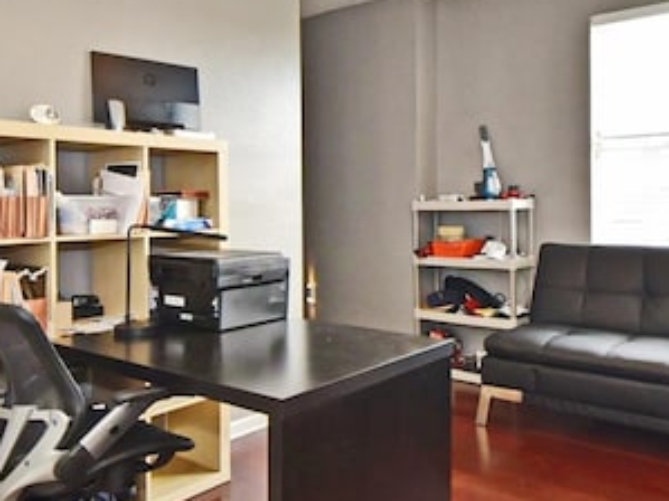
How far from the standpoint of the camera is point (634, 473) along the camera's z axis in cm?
286

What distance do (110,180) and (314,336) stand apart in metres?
1.10

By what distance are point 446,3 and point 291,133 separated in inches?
69.0

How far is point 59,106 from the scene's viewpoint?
2.84 meters

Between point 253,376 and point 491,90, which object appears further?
point 491,90

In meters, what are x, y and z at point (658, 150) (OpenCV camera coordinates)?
(1.92, -0.59, 3.71)

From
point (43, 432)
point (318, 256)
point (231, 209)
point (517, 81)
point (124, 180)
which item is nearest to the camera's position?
point (43, 432)

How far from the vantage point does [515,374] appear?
3.34 meters

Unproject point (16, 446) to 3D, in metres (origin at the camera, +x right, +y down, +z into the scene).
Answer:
(-0.76, 0.47, 1.76)

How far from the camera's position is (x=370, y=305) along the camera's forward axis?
4955 mm

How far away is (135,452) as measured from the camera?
1.87 metres

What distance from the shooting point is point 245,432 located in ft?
11.8

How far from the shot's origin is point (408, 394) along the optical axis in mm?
2053

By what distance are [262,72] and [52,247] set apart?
63.7 inches

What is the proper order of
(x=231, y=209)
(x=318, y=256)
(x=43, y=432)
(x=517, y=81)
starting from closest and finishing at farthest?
(x=43, y=432)
(x=231, y=209)
(x=517, y=81)
(x=318, y=256)

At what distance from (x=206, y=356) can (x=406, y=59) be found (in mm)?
3278

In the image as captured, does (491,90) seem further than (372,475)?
Yes

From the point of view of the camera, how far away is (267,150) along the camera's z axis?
12.1 feet

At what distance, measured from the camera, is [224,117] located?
136 inches

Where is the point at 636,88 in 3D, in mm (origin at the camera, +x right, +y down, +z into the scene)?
(1813, -972, 3768)

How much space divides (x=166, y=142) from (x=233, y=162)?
31.7 inches

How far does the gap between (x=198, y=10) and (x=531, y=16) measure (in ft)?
7.28

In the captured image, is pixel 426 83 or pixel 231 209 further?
pixel 426 83
